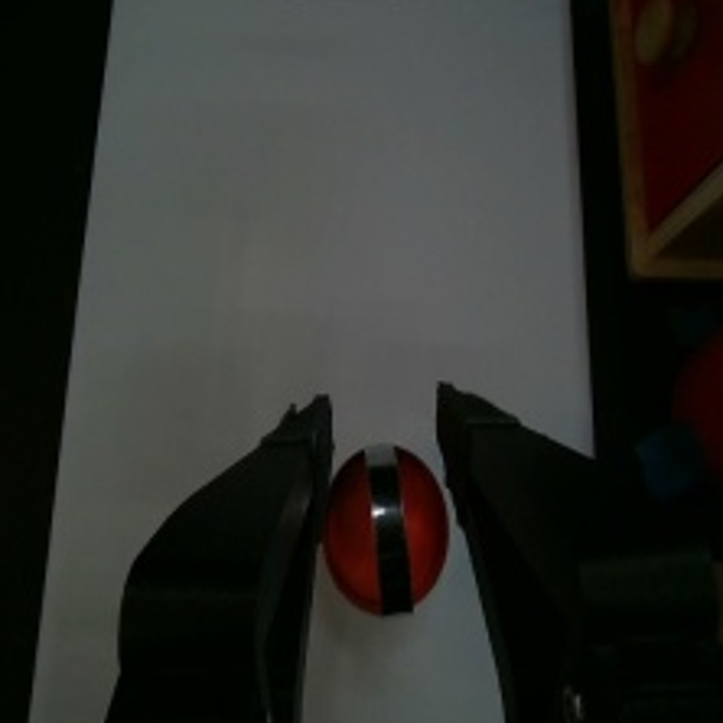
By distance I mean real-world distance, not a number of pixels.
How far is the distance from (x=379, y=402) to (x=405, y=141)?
102 mm

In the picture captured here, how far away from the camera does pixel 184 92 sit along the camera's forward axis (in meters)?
0.267

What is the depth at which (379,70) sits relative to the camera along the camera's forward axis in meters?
0.269

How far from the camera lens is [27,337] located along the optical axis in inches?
9.74

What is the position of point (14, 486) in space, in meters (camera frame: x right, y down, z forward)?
(-0.163, 0.044, 0.236)

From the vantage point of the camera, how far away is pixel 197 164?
261 millimetres

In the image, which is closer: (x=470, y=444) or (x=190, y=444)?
(x=470, y=444)

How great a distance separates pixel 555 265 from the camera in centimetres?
25.0

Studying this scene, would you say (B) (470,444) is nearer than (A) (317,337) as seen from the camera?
Yes

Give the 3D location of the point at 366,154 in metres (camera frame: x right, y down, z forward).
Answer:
(0.003, -0.080, 0.261)

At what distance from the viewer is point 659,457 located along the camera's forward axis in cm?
23.3

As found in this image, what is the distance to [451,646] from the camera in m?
0.228

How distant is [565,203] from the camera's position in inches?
10.07

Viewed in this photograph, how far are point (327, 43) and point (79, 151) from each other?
0.138m

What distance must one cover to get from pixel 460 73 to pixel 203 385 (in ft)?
0.588

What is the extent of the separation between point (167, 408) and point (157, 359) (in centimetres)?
1.9

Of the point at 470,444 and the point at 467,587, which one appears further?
the point at 467,587

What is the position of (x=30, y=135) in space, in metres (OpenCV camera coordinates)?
(-0.176, -0.090, 0.265)

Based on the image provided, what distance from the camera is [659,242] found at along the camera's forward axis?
237 mm

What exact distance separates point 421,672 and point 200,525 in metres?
0.174

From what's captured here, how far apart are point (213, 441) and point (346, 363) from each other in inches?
2.69
